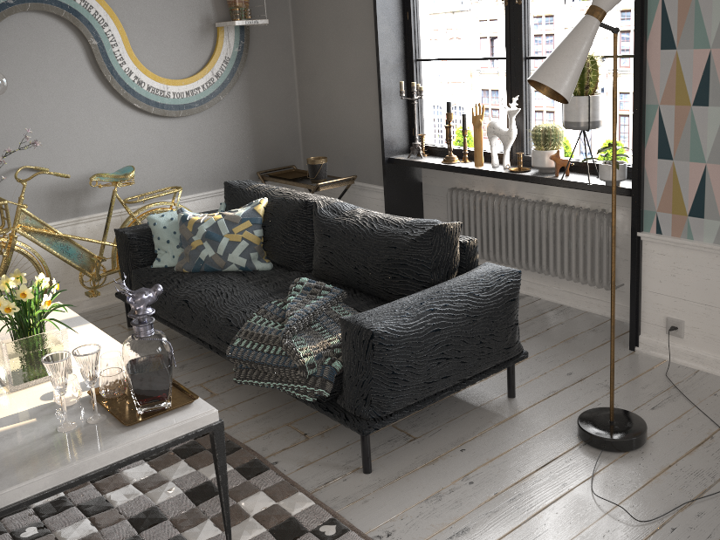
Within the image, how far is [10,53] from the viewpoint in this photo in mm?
4276

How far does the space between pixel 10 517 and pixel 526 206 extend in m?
2.98

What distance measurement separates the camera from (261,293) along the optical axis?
370 cm

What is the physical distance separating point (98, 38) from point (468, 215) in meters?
2.48

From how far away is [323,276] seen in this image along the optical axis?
377cm

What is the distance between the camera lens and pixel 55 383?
227 centimetres

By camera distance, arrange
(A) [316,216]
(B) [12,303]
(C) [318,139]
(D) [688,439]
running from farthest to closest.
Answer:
(C) [318,139], (A) [316,216], (D) [688,439], (B) [12,303]

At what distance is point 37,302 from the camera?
2.60m

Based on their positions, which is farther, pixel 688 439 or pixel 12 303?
pixel 688 439

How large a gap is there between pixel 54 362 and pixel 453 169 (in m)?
2.81

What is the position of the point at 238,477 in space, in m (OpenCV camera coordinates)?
(-0.45, 0.76, 2.93)

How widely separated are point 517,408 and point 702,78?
5.26ft

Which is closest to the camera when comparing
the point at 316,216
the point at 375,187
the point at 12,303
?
the point at 12,303

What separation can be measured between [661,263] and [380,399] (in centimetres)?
161

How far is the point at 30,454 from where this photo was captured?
2.20 metres

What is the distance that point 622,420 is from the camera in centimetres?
308

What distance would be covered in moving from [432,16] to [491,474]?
151 feet

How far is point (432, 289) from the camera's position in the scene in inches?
120

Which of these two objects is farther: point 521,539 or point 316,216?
point 316,216

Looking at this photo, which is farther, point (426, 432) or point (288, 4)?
point (288, 4)

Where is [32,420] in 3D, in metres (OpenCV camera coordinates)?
(-0.99, 0.46, 2.39)

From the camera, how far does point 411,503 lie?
2741 mm

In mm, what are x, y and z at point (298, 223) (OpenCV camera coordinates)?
(-312, -237, 3932)
